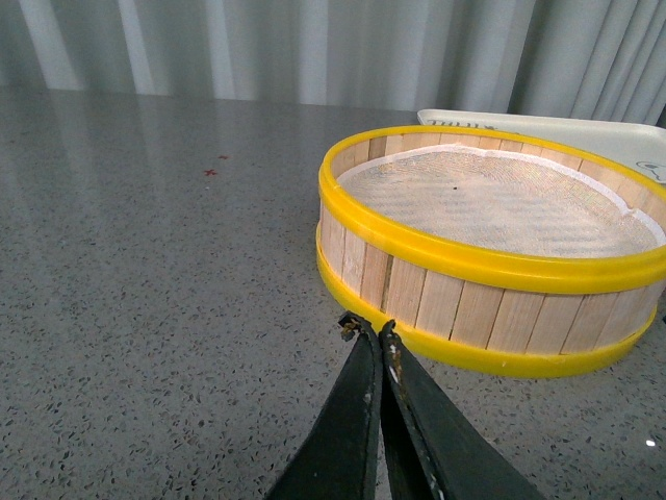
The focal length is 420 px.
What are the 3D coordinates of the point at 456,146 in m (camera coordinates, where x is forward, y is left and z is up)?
(0.357, -0.107, 0.095)

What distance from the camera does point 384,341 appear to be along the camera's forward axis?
9.2cm

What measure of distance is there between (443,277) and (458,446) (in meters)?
0.128

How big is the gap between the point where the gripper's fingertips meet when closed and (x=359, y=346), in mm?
12

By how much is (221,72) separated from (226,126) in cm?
17.0

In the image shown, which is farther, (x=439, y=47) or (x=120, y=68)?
(x=120, y=68)

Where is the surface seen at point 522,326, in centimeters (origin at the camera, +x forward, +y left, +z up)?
(18.8, -8.6, -3.2)

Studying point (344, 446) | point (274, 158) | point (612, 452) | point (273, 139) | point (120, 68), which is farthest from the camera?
point (120, 68)

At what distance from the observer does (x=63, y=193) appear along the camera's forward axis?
357mm

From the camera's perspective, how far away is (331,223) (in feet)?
0.761

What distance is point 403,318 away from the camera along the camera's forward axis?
21.0cm

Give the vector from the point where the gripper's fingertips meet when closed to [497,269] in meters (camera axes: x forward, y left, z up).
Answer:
(0.073, -0.061, 0.016)

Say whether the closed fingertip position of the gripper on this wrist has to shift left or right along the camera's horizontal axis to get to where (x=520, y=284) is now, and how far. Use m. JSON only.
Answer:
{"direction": "right", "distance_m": 0.071}

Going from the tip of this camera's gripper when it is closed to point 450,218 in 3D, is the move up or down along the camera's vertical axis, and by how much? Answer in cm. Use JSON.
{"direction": "up", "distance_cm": 4.8}

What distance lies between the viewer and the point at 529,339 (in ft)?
0.629

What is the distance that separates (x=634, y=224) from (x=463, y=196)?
0.112m

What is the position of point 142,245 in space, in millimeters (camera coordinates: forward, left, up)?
(291, 134, 8)

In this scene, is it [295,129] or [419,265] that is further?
[295,129]

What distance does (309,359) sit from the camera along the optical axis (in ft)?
0.677

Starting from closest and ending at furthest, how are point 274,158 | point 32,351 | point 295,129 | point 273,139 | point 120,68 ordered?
point 32,351 → point 274,158 → point 273,139 → point 295,129 → point 120,68

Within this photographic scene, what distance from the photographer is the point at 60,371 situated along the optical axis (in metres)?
0.192

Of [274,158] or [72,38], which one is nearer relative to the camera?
[274,158]

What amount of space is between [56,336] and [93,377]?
40 mm

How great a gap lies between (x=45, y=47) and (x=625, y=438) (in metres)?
0.883

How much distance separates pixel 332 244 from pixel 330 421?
0.174 m

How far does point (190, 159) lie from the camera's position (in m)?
0.444

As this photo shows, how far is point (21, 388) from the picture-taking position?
7.23 inches
